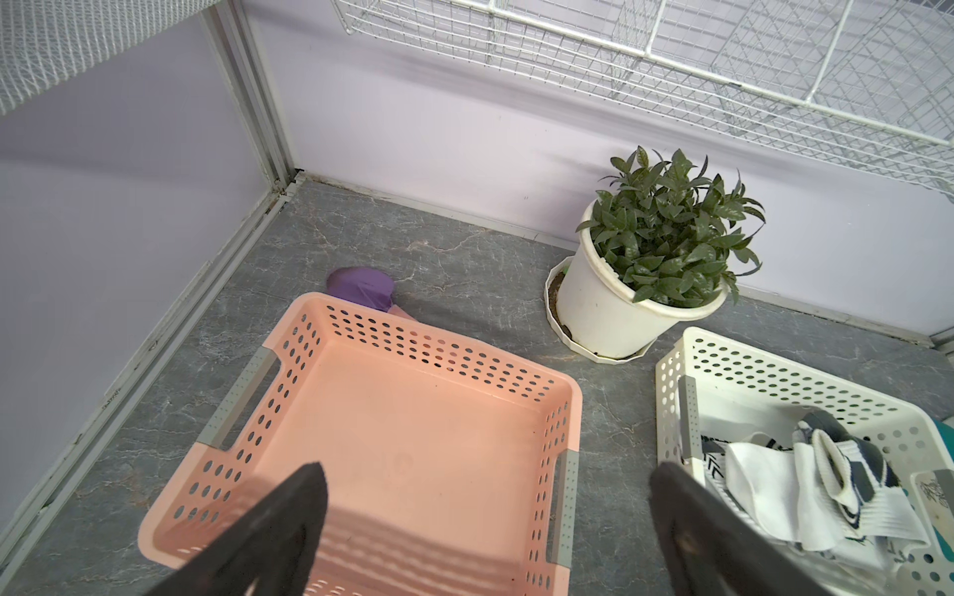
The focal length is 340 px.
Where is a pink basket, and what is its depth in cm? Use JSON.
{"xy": [438, 427], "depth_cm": 36.7}
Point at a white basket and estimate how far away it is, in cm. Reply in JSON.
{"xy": [756, 390], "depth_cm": 44.1}
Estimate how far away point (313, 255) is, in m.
0.464
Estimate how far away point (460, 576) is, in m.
0.302
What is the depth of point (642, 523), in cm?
35.4
